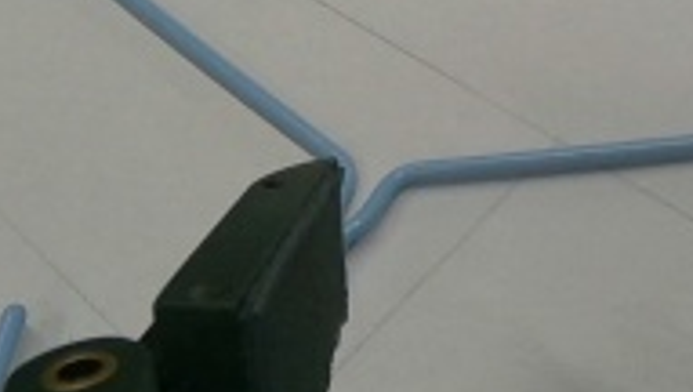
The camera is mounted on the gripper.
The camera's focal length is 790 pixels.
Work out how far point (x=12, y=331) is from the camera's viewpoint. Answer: Around 17.5 cm.
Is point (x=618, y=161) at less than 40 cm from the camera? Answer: Yes.
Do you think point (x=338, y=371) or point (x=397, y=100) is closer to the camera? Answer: Point (x=338, y=371).
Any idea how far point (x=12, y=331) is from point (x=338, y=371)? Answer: Around 6.8 cm.
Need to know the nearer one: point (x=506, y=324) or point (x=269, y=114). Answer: Point (x=506, y=324).
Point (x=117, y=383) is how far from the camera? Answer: Around 6.9 cm.
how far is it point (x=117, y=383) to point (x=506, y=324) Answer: Around 9.9 cm.
